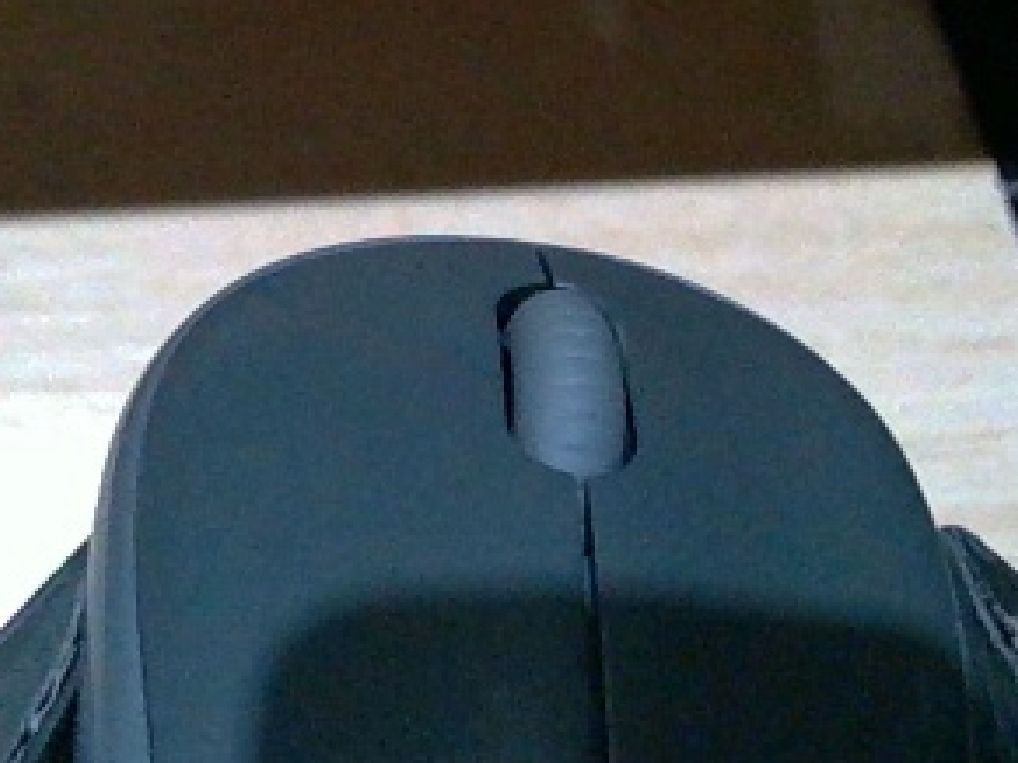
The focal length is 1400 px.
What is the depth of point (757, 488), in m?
0.09
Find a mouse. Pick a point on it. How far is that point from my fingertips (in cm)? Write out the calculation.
Where the fingertips would meet: pixel (509, 592), depth ≈ 10.0 cm
Mouse: pixel (519, 754), depth ≈ 7.8 cm
Ahead = object depth - fingertip depth = 7.8 - 10.0 = -2.2 cm
Right of the fingertips ≈ -0.1 cm
Down from the fingertips ≈ 0.4 cm
Total distance = √(ahead² + right² + down²) = √((-2.2)² + (-0.1)² + 0.4²) = 2.2 cm
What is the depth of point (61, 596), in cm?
8.9
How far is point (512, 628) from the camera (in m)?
0.08
